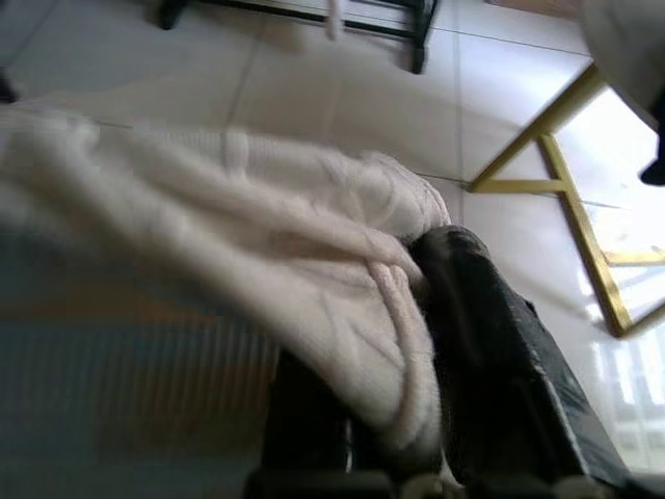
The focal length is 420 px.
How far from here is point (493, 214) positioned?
89.6 centimetres

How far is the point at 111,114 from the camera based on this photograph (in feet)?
2.840

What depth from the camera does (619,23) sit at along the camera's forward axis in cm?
51.6

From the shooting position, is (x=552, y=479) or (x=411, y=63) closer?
(x=552, y=479)

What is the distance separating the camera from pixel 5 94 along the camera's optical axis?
855 millimetres

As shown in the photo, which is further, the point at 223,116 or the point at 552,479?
the point at 223,116

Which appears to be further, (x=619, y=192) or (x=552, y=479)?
(x=619, y=192)

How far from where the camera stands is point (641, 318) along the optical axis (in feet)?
2.653

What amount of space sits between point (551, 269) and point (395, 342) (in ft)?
2.998

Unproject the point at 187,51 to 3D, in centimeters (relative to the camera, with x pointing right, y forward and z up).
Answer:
(-33.4, 96.0, 44.5)

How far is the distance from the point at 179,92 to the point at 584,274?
94.4 centimetres

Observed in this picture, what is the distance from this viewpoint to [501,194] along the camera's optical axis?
921 millimetres

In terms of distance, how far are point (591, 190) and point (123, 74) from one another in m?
1.088

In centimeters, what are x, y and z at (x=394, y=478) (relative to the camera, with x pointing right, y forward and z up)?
(1.2, 8.2, -4.6)

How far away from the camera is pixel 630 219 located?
95.1 cm

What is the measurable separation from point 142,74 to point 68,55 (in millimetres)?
167

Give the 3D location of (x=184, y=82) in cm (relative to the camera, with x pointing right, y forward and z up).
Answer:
(-32.7, 92.1, 35.8)

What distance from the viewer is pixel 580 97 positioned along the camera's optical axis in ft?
2.265

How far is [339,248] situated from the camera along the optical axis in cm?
6.8

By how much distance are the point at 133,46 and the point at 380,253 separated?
108.9 centimetres
